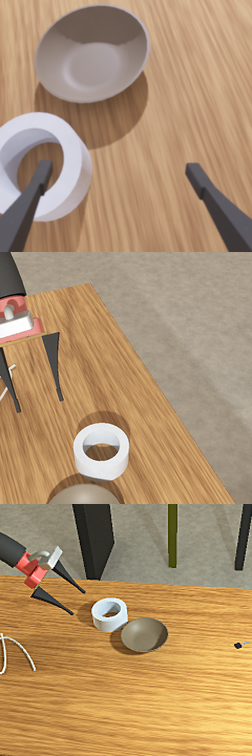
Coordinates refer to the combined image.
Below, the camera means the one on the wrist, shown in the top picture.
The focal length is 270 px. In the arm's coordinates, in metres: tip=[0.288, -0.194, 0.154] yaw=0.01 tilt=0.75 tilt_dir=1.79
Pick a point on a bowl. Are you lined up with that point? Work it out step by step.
Bowl: pixel (91, 53)
Spot straight below the gripper: (136, 200)
Offset right in the image ≈ -0.055 m
Offset up in the image ≈ 0.195 m
Image right, in the arm's axes = (cos(yaw), sin(yaw)) = (cos(0.01), sin(0.01)) = (1.000, 0.010)
Image up, in the arm's axes = (-sin(yaw), cos(yaw)) = (-0.010, 1.000)
Move = offset right × image right + offset up × image up = -0.055 × (1.000, 0.010) + 0.195 × (-0.010, 1.000) = (-0.057, 0.194) m
Target = tip + move = (0.288, -0.194) + (-0.057, 0.194) = (0.231, 0.000) m
Distance to move = √((-0.057)² + 0.194²) = 0.202 m
Lined up (within 0.02 m)? 0.202 ≥ 0.02, so no
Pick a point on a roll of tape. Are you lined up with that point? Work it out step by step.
Roll of tape: pixel (14, 150)
Spot straight below the gripper: (136, 200)
Offset right in the image ≈ -0.138 m
Offset up in the image ≈ 0.054 m
Image right, in the arm's axes = (cos(yaw), sin(yaw)) = (cos(0.01), sin(0.01)) = (1.000, 0.010)
Image up, in the arm's axes = (-sin(yaw), cos(yaw)) = (-0.010, 1.000)
Move = offset right × image right + offset up × image up = -0.138 × (1.000, 0.010) + 0.054 × (-0.010, 1.000) = (-0.139, 0.053) m
Target = tip + move = (0.288, -0.194) + (-0.139, 0.053) = (0.149, -0.141) m
Distance to move = √((-0.139)² + 0.053²) = 0.149 m
Lined up (within 0.02 m)? 0.149 ≥ 0.02, so no
